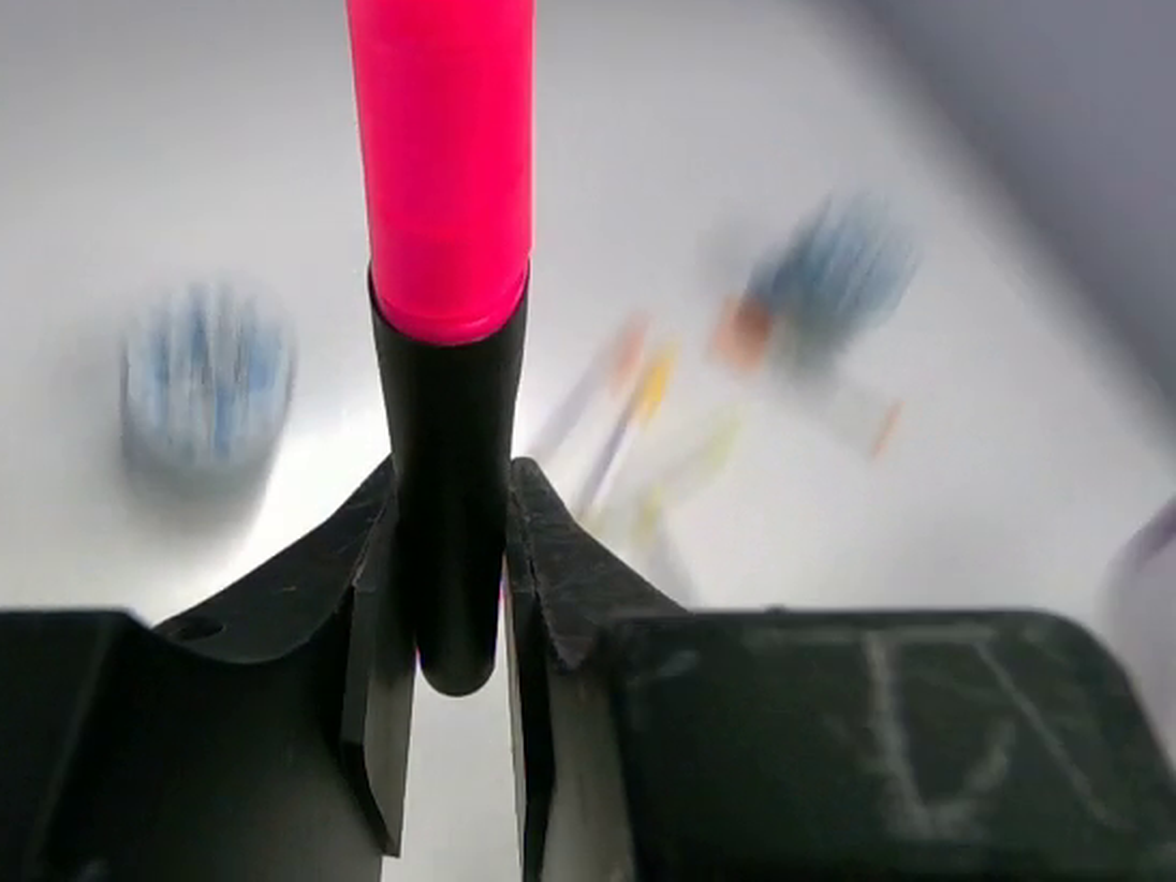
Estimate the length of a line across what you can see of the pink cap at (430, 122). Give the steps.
True size ≈ 1.5 cm
Edges: (361, 122), (531, 122)
Size in pixels = 531 - 361 = 170 px
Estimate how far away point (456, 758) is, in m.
0.33
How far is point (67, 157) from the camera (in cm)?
38.9
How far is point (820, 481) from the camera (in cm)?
45.0
